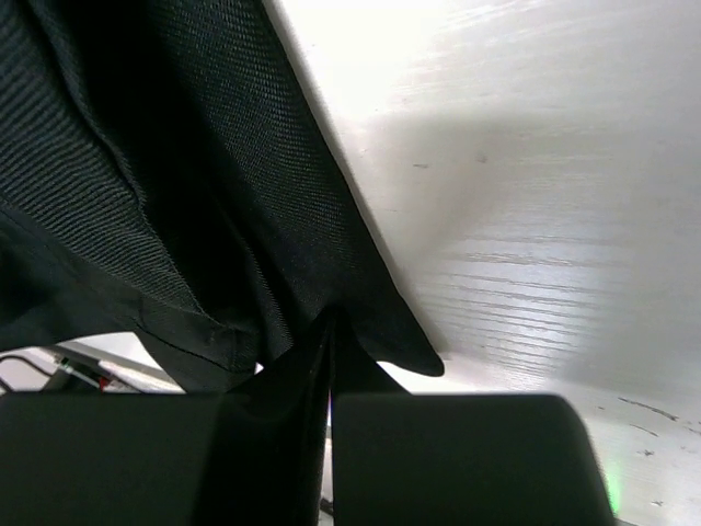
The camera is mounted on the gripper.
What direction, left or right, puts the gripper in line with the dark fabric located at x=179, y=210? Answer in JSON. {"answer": "left"}
